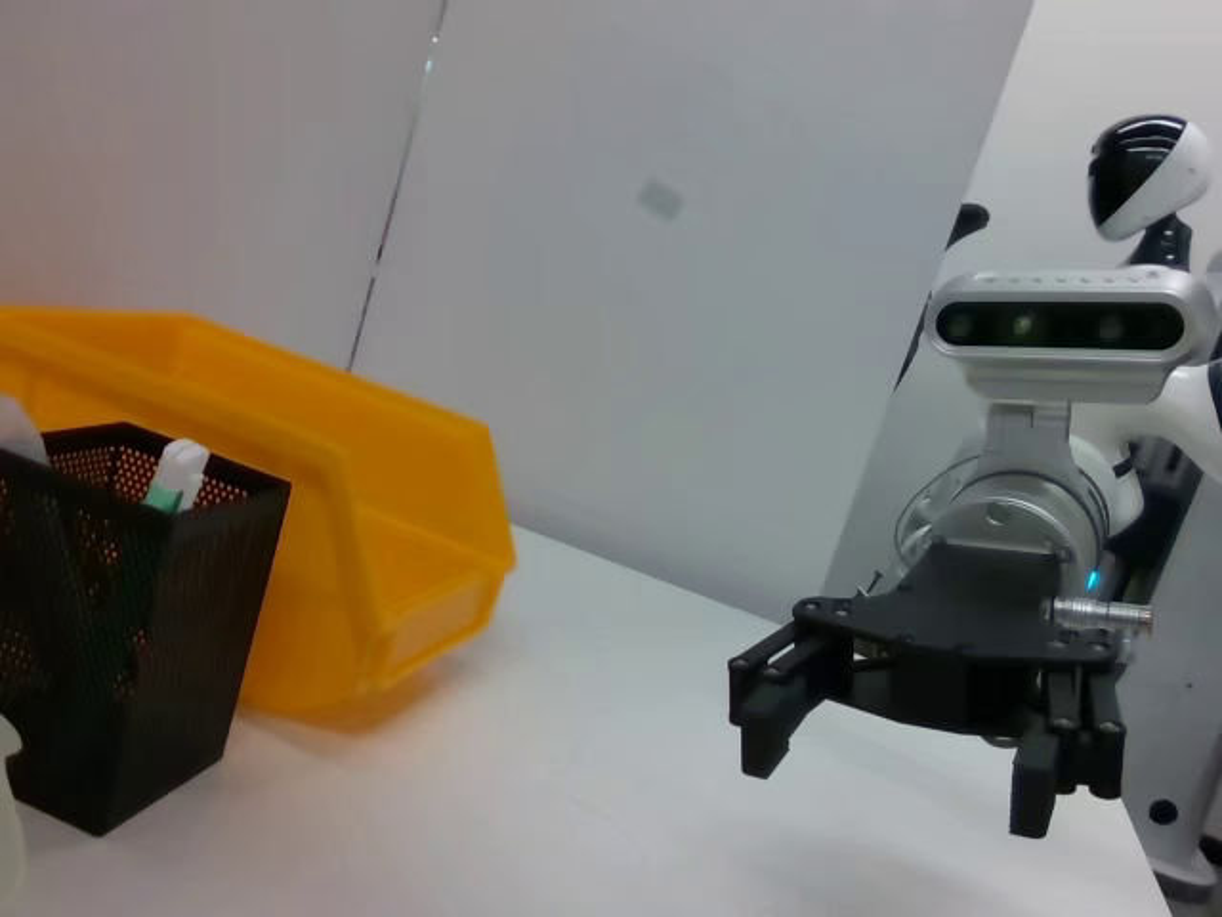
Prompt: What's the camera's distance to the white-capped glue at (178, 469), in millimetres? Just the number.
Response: 350

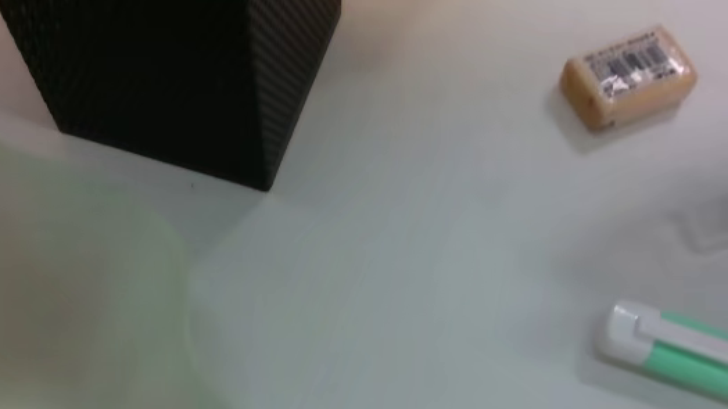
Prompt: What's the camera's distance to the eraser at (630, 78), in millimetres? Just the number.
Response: 254

